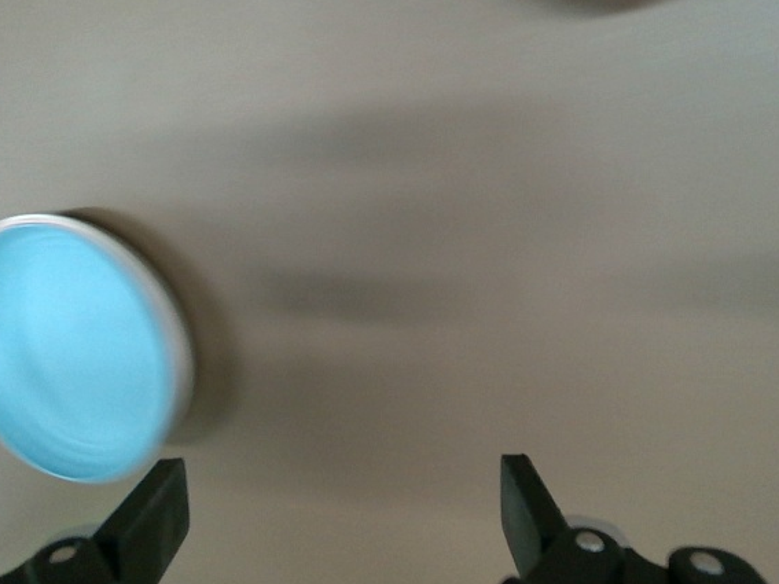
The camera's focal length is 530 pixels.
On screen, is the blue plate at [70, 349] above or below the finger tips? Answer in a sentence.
In the photo, the blue plate at [70, 349] is above the finger tips.
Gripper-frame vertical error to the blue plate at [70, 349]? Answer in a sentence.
It's 0.026 metres down.
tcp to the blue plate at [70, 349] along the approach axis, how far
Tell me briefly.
0.226 metres forward.
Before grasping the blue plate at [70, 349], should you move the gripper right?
no
